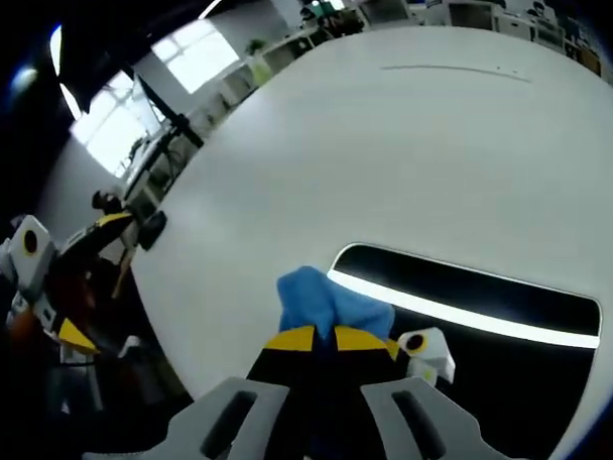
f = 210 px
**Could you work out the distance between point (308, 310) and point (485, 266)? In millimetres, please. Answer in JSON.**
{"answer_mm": 119}

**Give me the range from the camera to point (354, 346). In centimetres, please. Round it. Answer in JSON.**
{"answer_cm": 8}

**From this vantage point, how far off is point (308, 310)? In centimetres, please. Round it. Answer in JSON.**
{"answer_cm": 11}

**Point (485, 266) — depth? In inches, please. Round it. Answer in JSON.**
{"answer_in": 4}

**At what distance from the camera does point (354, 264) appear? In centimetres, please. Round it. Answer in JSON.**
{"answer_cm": 15}

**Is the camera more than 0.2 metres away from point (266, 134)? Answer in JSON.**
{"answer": true}

